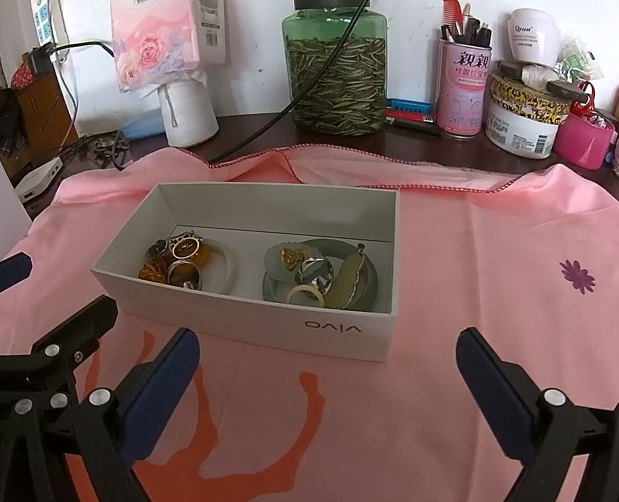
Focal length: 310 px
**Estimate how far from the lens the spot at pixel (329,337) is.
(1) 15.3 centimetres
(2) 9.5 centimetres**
(1)

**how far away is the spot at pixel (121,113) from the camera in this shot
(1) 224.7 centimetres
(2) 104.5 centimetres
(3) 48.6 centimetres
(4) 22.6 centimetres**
(3)

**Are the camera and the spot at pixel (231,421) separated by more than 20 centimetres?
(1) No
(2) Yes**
(1)

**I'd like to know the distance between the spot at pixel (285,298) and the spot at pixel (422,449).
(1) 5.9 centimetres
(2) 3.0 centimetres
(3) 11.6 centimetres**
(3)

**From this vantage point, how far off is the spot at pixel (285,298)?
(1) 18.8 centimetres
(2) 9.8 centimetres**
(1)

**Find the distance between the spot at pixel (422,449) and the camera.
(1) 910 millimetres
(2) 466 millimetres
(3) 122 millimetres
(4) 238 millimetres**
(3)

